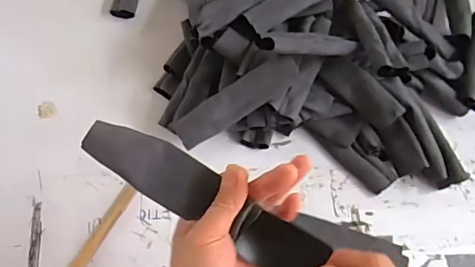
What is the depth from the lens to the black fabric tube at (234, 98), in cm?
49.8
